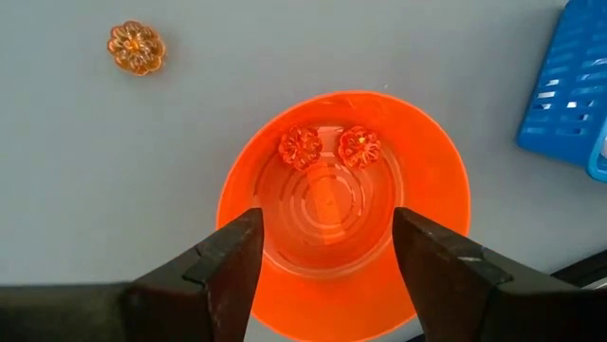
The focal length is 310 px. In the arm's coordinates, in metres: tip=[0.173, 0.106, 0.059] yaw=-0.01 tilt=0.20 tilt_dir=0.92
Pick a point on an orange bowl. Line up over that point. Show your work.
Orange bowl: at (342, 209)
Where the gripper would land: (304, 181)
Offset right in the image ≈ 0.023 m
Offset up in the image ≈ -0.018 m
Image right, in the arm's axes = (cos(yaw), sin(yaw)) = (cos(-0.01), sin(-0.01)) = (1.000, -0.010)
Image up, in the arm's axes = (-sin(yaw), cos(yaw)) = (0.010, 1.000)
Move = offset right × image right + offset up × image up = 0.023 × (1.000, -0.010) + (-0.018) × (0.010, 1.000) = (0.023, -0.018) m
Target = tip + move = (0.173, 0.106) + (0.023, -0.018) = (0.196, 0.088) m
Distance to move = √(0.023² + (-0.018)²) = 0.029 m
Already lined up (within 0.02 m)? 0.029 ≥ 0.02, so no
